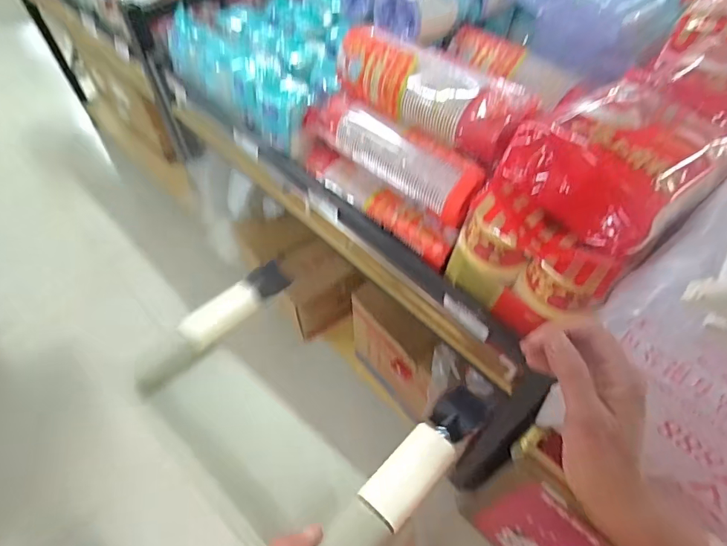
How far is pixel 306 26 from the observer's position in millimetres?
1142

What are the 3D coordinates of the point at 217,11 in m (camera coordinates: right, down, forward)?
(-0.410, -0.733, 1.273)

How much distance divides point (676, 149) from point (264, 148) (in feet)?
2.484

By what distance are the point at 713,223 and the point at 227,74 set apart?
966mm

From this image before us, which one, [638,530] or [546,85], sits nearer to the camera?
[638,530]

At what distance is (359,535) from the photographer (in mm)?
297

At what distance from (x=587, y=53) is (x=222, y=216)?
1.110m

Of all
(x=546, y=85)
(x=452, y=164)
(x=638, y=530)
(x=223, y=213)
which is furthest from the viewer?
(x=223, y=213)

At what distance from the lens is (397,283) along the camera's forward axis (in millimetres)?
910

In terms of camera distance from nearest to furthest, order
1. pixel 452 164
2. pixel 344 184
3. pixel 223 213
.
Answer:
pixel 452 164
pixel 344 184
pixel 223 213

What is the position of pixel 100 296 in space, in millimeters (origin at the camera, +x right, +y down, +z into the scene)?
(-974, 87, 1681)

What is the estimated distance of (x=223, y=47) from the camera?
1.036m

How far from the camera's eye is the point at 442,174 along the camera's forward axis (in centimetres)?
79.6

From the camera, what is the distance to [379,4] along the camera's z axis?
1039 millimetres

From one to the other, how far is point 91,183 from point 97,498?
1429 millimetres

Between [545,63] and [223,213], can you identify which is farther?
[223,213]

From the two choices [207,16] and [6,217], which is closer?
[207,16]

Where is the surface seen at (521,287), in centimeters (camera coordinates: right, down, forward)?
(25.8, 2.4, 74.2)

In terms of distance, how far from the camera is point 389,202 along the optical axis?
0.885 m

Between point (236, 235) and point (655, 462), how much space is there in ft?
4.199

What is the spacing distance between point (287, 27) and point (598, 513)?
121.9 cm

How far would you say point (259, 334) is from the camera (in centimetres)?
128.7

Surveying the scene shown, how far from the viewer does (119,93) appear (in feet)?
6.135
